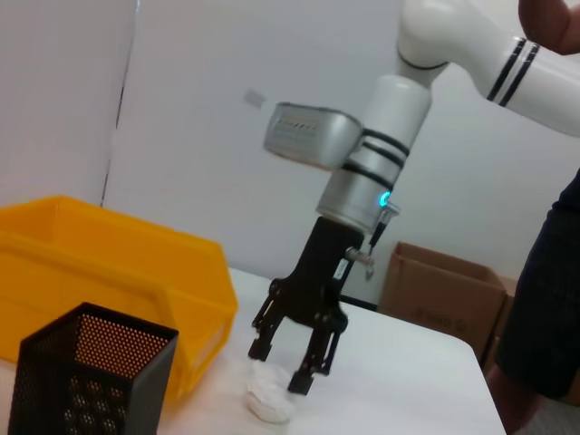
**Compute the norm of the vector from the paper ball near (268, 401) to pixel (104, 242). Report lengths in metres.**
0.23m

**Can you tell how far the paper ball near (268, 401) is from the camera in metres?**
0.50m

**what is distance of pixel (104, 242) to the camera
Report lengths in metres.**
0.57m

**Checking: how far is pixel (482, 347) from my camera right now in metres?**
2.67m

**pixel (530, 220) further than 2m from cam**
yes

